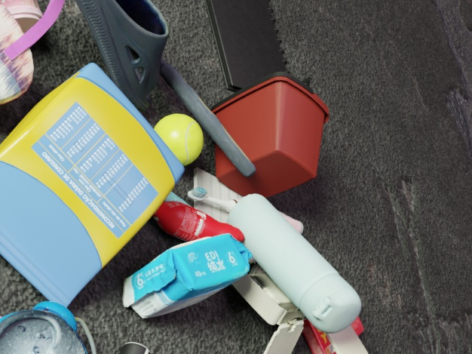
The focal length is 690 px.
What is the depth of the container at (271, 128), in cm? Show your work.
Opposite edges: (270, 77), (270, 196)
Real size across the line of sight ≈ 16.6 cm
Apparent size = 196 - 77 = 119 px
Distance from the camera = focal length * real size / apparent size = 690 * 16.6 / 119 = 96.3 cm
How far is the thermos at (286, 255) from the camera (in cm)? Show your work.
Opposite edges: (235, 204), (350, 324)
Real size across the line of sight ≈ 20.7 cm
Apparent size = sqrt((350 - 235)^2 + (324 - 204)^2) = 166 px
Distance from the camera = focal length * real size / apparent size = 690 * 20.7 / 166 = 86.0 cm
